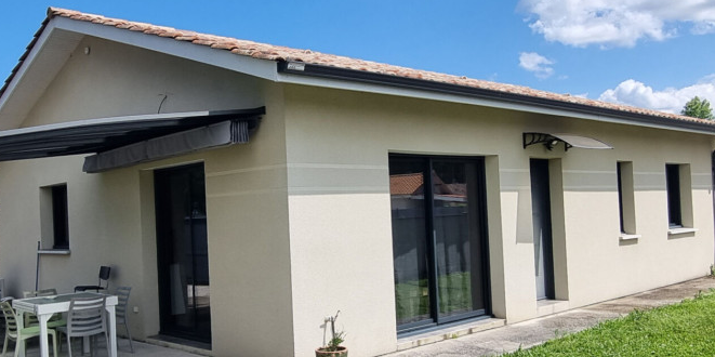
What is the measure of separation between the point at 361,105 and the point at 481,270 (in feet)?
10.9

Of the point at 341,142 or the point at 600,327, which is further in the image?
the point at 600,327

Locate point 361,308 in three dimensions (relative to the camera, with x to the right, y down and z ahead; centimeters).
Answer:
(4, 148, 722)

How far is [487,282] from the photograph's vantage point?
9.20 meters

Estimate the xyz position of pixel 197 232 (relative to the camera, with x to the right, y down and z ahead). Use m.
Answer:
(-2.07, 0.69, 8.12)

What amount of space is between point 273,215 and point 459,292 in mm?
3353

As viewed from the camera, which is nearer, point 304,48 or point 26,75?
point 304,48

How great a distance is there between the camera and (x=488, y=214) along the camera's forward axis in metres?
9.15

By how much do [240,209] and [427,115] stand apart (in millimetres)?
2689

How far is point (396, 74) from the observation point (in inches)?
277

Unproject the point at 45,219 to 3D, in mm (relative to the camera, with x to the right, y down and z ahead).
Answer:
(-5581, 724, 11103)

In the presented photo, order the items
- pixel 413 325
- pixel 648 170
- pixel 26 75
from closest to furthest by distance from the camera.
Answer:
pixel 413 325, pixel 26 75, pixel 648 170

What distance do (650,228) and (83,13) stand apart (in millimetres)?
10510

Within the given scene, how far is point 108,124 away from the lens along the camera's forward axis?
593cm

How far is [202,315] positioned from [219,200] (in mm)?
1671

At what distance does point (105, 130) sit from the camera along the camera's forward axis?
6.29 meters

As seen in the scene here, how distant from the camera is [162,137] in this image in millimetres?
7383

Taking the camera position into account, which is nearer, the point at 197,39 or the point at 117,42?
the point at 197,39

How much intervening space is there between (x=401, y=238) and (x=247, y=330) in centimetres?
226

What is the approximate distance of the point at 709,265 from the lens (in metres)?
14.2

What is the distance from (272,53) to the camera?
6.37 meters

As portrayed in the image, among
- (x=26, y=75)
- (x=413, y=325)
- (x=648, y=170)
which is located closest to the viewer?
(x=413, y=325)

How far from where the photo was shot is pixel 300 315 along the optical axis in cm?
658
